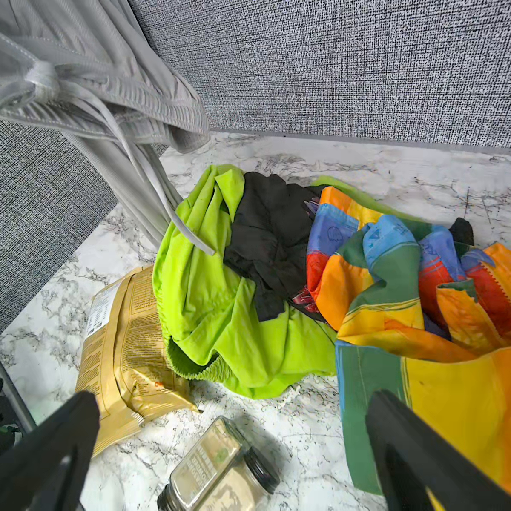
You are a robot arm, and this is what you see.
remaining stroke from the gripper tips to the gold snack bag at 124,345: 23 cm
the rainbow-striped fabric at 479,376 along-axis offset from the jaw tips: 6 cm
end effector to the lime green fabric at 216,309 axial: 15 cm
